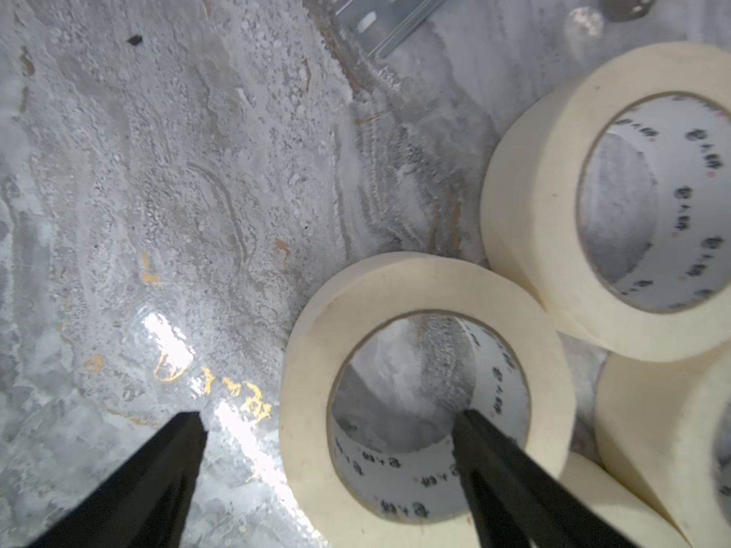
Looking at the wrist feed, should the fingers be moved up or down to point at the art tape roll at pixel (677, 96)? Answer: Up.
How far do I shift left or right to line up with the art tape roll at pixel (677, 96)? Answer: 5.4 inches to the right.
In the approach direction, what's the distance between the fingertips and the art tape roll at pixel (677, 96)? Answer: Roughly 2.8 inches.
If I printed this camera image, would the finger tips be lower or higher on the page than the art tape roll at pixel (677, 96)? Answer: Lower.
